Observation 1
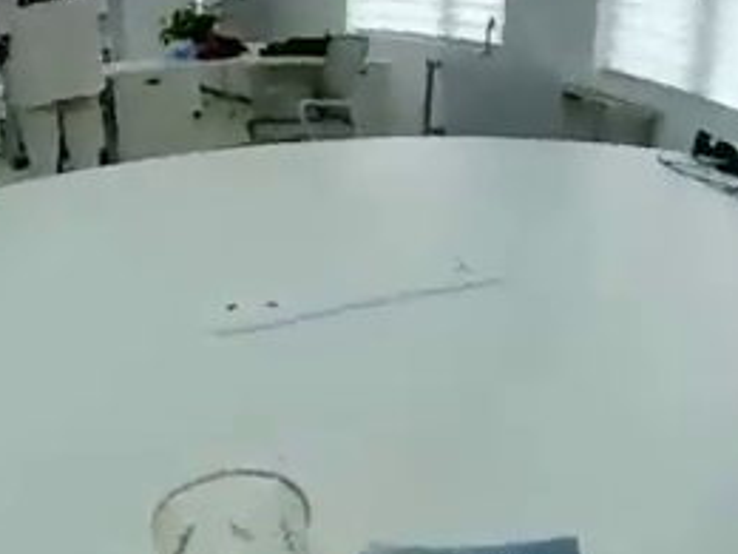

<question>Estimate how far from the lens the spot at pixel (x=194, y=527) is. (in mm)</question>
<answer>196 mm</answer>
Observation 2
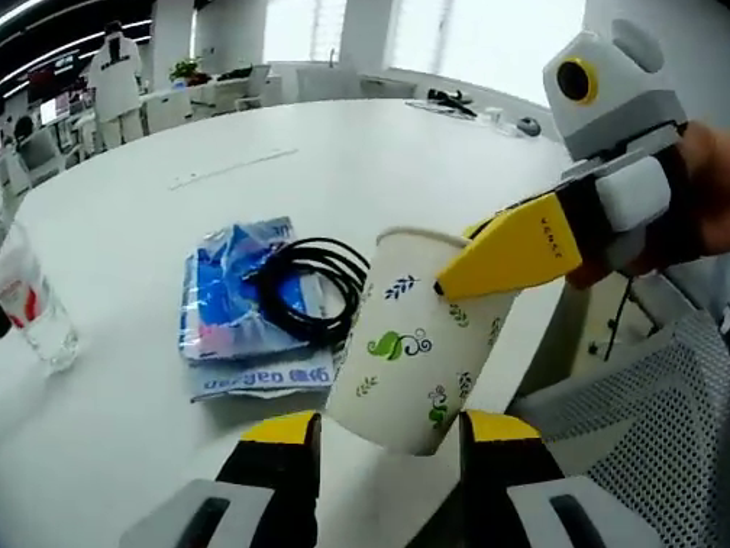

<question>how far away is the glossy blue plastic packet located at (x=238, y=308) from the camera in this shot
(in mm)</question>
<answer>210 mm</answer>
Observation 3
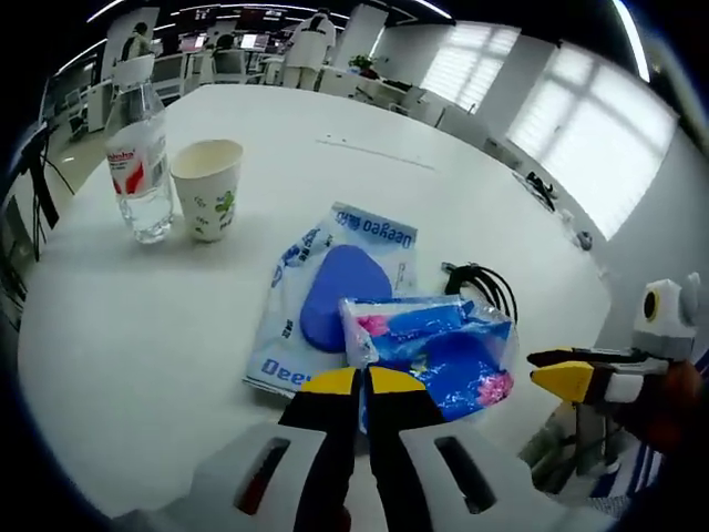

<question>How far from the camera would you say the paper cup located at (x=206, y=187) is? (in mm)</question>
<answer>145 mm</answer>
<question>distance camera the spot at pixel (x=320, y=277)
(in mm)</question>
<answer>207 mm</answer>
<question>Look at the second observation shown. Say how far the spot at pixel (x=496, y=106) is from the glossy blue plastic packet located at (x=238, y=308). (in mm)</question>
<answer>2566 mm</answer>
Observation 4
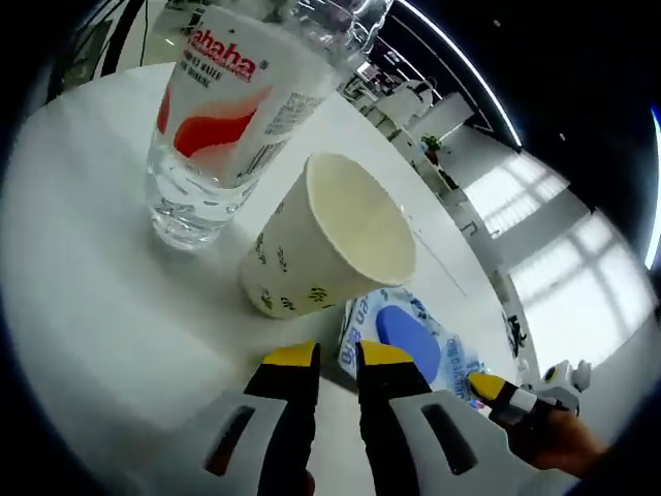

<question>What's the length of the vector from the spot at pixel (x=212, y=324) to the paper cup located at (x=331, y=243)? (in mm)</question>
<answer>84 mm</answer>
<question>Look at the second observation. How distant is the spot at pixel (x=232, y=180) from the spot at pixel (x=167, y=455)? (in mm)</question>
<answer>446 mm</answer>
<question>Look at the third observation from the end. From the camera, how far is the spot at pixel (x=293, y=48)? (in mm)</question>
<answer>3329 mm</answer>
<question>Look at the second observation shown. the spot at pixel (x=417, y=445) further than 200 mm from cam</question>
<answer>nope</answer>
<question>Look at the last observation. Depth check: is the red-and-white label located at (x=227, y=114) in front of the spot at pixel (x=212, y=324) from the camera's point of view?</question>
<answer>yep</answer>
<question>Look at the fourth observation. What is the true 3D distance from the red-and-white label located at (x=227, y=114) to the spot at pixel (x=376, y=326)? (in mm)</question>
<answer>176 mm</answer>
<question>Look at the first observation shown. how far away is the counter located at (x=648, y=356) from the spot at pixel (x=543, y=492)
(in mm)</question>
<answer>218 mm</answer>
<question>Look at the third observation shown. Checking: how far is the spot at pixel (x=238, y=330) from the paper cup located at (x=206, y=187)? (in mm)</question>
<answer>114 mm</answer>
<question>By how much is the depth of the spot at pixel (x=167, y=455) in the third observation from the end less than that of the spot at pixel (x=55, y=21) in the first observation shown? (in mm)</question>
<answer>2031 mm</answer>
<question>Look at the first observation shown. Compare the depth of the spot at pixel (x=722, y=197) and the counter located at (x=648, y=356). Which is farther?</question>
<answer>the spot at pixel (x=722, y=197)</answer>
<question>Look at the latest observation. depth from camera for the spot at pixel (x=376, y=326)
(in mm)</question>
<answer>174 mm</answer>
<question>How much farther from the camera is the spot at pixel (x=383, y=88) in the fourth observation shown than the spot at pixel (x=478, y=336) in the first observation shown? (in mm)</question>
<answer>2008 mm</answer>
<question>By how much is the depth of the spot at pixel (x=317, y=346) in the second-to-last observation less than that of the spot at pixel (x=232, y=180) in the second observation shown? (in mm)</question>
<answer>314 mm</answer>
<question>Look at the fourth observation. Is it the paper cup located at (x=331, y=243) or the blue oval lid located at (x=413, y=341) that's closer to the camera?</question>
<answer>the paper cup</answer>
